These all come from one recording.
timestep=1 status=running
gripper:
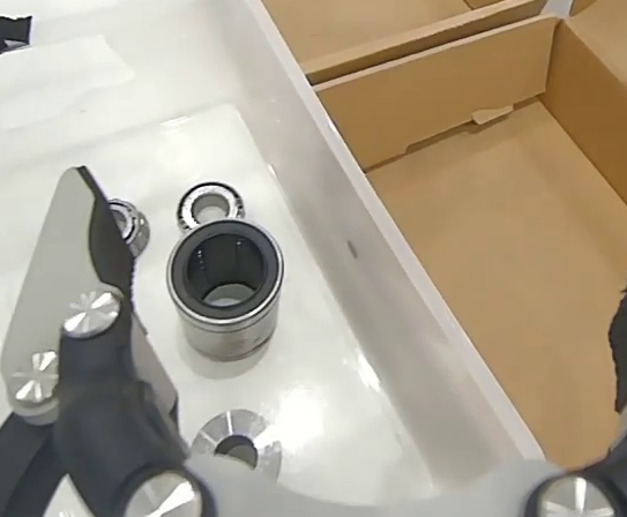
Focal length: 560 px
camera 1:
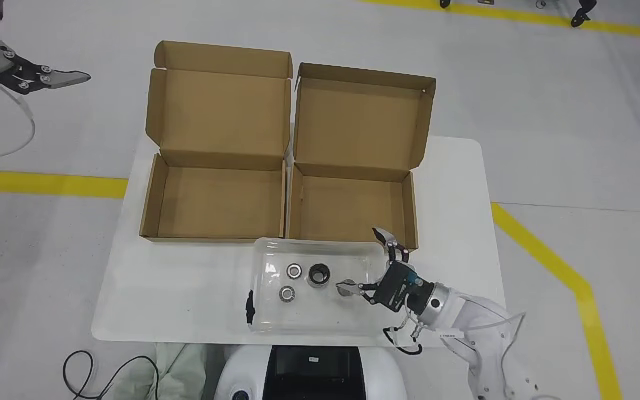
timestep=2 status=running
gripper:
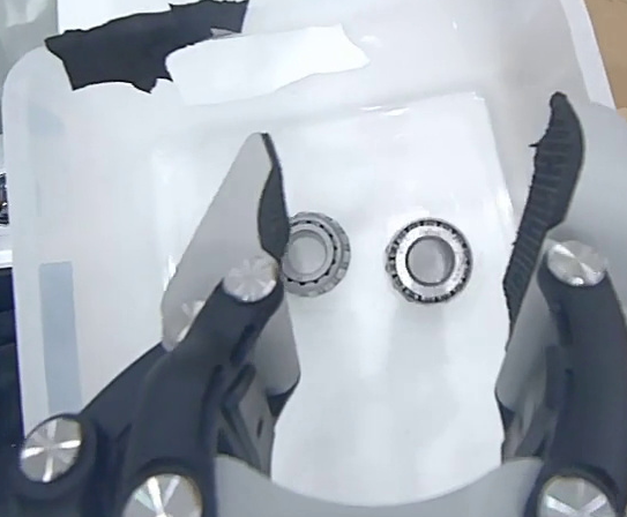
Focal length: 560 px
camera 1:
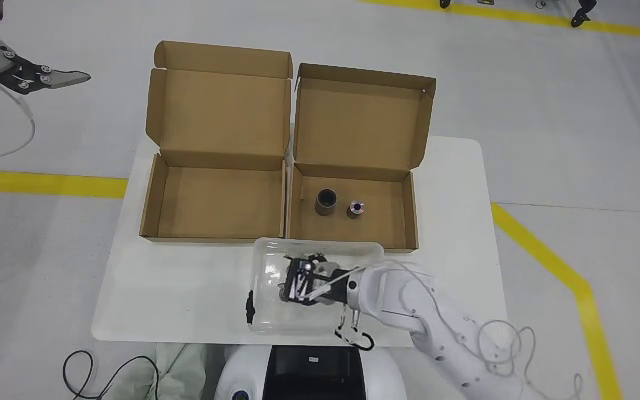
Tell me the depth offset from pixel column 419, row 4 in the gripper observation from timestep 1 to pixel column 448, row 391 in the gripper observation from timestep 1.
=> Approx. -17.3 cm
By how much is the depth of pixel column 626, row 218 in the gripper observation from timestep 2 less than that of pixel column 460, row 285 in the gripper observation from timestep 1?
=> 25.3 cm
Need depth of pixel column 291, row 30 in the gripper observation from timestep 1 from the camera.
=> Approx. 40.5 cm
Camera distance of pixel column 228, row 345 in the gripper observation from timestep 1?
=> Approx. 29.0 cm
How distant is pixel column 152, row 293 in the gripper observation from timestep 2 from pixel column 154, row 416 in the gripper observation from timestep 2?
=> Approx. 20.3 cm
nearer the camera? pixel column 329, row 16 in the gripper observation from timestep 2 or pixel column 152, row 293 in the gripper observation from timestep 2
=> Pixel column 329, row 16 in the gripper observation from timestep 2
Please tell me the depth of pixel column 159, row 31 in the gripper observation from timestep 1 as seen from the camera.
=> Approx. 30.6 cm
